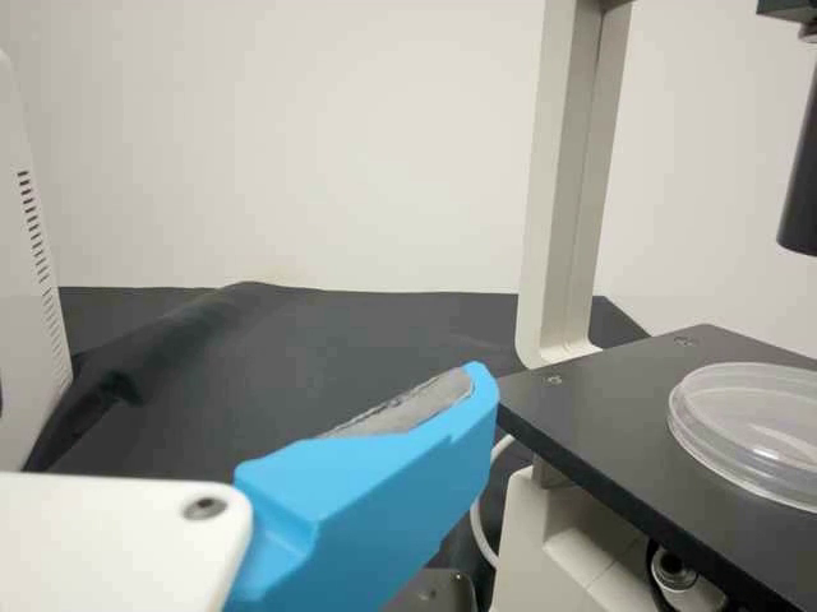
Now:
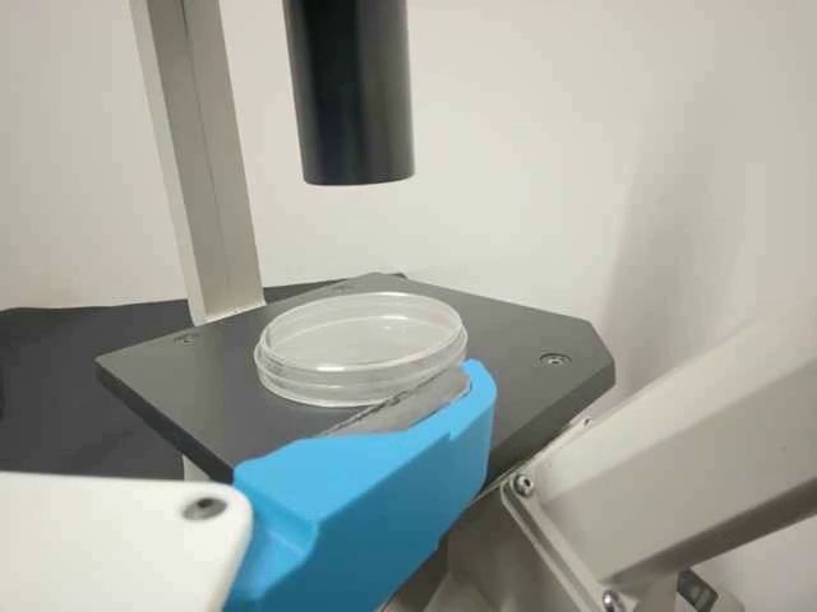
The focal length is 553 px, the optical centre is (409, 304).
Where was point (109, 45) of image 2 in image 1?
[367, 51]
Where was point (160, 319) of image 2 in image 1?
[372, 310]
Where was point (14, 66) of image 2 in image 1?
[284, 66]
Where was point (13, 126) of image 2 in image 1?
[274, 120]
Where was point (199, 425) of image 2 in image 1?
[657, 500]
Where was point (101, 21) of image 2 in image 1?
[365, 27]
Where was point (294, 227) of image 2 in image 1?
[503, 238]
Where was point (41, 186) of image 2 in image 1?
[287, 176]
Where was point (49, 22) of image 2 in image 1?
[320, 26]
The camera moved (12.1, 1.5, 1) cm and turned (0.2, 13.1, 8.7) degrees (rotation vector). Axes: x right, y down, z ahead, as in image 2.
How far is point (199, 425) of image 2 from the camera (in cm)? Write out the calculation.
Same point in image 1: (657, 500)
Lens distortion: small
Without the rotation = (657, 500) rotated by (-0.2, -13.1, -8.7) degrees = (542, 460)
Parallax in x = 542 - 199 = 343 px
Pixels from centre = 542 - 409 = 133 px
Depth = (focal length × move right - pixels from centre × move ahead) / parallax = (553 × 12.1 - 133 × 1) / 343 = (6691.3 - 133) / 343 = 6558.3 / 343 = 19.1 cm
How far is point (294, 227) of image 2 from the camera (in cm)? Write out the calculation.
Same point in image 1: (503, 238)
Lens distortion: small
Without the rotation = (503, 238) rotated by (-0.2, -13.1, -8.7) degrees = (365, 237)
Parallax in x = 365 - 294 = 71 px
Pixels from centre = 365 - 409 = -44 px
Depth = (focal length × move right - pixels from centre × move ahead) / parallax = (553 × 12.1 - (-44) × 1) / 71 = (6691.3 - (-44)) / 71 = 6735.3 / 71 = 94.9 cm
